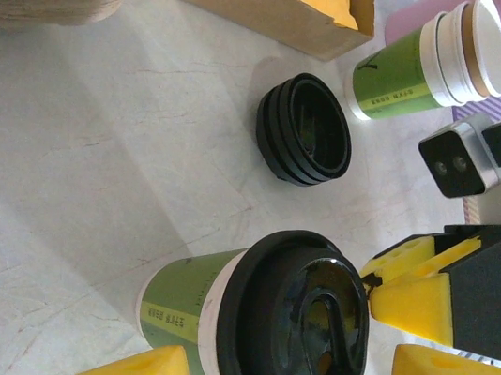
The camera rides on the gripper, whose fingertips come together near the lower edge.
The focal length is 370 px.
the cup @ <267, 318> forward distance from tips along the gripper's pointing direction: 43 mm
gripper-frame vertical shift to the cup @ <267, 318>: 21 mm down
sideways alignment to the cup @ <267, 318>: 8 mm left
